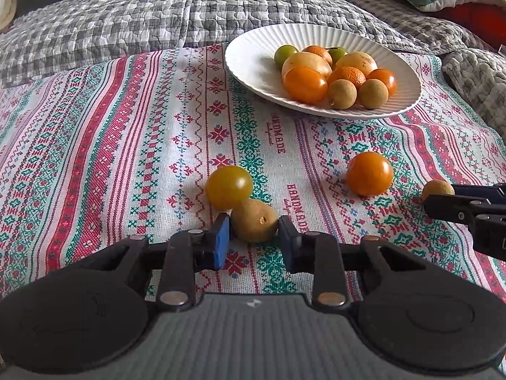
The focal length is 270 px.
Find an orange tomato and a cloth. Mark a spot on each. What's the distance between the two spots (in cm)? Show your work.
Orange tomato: at (306, 85), depth ≈ 21.5 cm
Cloth: at (91, 157), depth ≈ 19.7 cm
Offset in the image plane ≈ 19.1 cm
Depth offset = 21.5 − 19.7 = 1.8 cm
Total distance = √(offset in the image plane² + depth offset²) = √(19.1² + 1.8²) = 19.2 cm
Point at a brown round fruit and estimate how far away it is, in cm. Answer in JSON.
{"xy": [342, 92], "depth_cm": 20.8}
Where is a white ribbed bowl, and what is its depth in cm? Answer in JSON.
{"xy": [250, 63], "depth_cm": 27.2}
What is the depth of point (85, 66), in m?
0.309
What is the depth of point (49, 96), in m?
0.278
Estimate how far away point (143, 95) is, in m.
0.267
